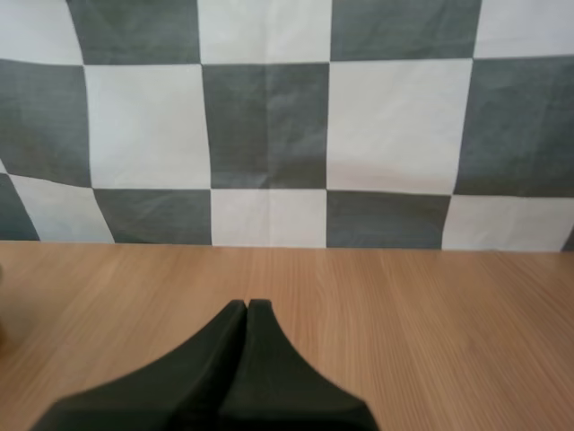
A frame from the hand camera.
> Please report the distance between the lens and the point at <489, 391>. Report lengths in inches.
Looks like 11.0 inches.
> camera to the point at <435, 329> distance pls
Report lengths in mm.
The point at <435, 329> sits about 339 millimetres away.
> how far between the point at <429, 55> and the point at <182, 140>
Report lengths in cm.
Roughly 31.3 centimetres in a straight line.
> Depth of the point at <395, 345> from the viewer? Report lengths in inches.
12.7 inches.
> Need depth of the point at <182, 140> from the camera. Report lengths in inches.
That's 17.8 inches.
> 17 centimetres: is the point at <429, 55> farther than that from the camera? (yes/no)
Yes
